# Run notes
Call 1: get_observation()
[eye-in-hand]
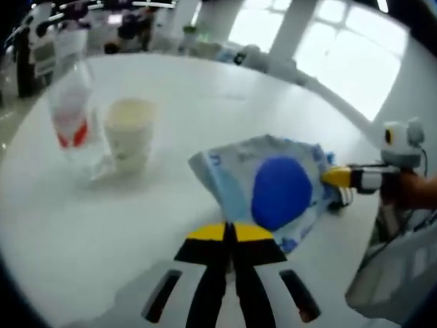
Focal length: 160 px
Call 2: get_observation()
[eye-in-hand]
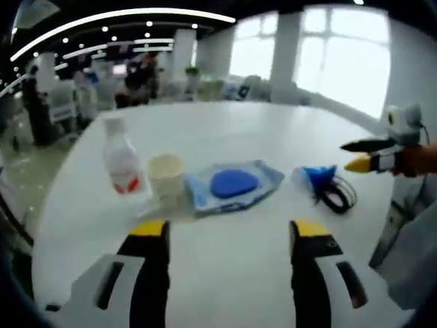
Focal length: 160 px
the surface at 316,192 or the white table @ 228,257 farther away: The surface at 316,192.
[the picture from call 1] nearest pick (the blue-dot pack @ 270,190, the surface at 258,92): The blue-dot pack @ 270,190.
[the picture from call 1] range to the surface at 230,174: 5.3in.
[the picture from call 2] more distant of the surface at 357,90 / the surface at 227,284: The surface at 357,90.
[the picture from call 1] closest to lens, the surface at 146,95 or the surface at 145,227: The surface at 145,227.
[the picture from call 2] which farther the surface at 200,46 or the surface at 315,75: The surface at 200,46.
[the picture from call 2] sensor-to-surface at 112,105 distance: 73.0in.
